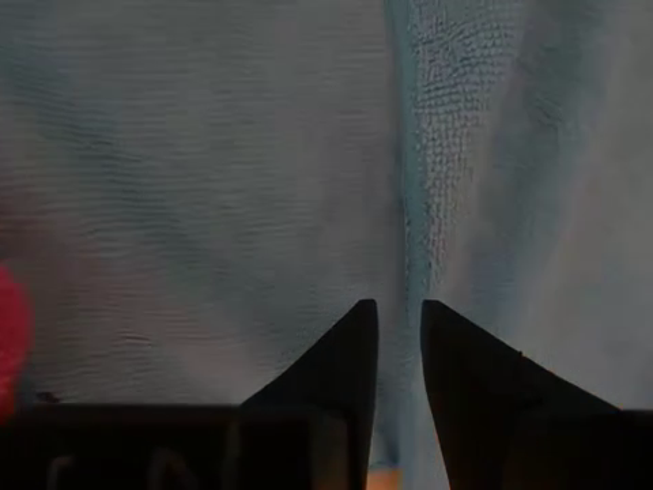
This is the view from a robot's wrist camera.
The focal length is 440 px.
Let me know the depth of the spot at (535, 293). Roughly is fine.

The depth is 13 centimeters.

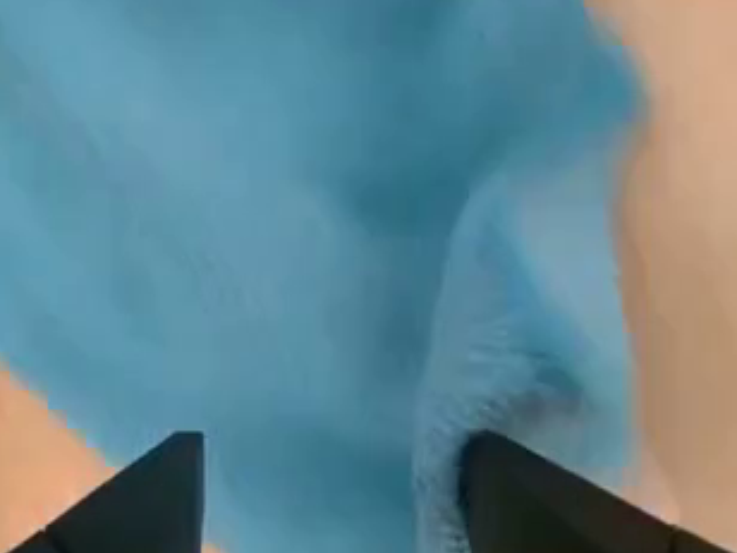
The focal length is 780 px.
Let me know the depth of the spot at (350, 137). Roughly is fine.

The depth is 20 centimeters.

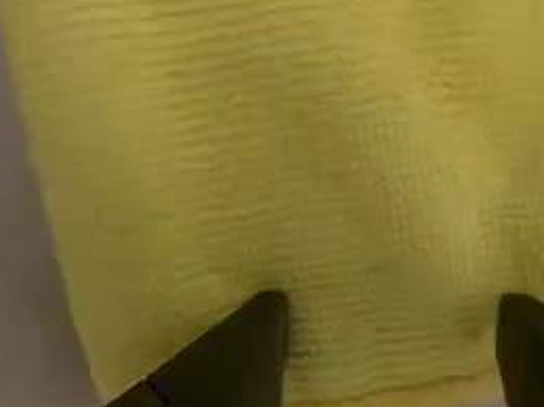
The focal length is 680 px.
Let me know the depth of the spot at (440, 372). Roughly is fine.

The depth is 11 centimeters.

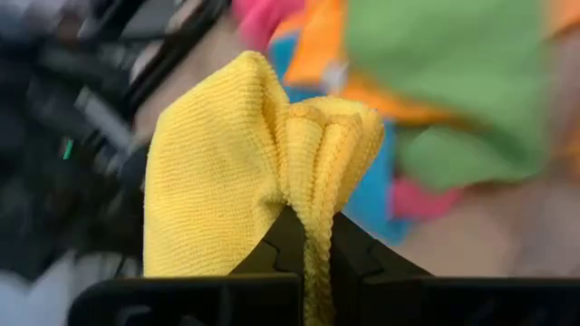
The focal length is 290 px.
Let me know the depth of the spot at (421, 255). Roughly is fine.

The depth is 24 centimeters.

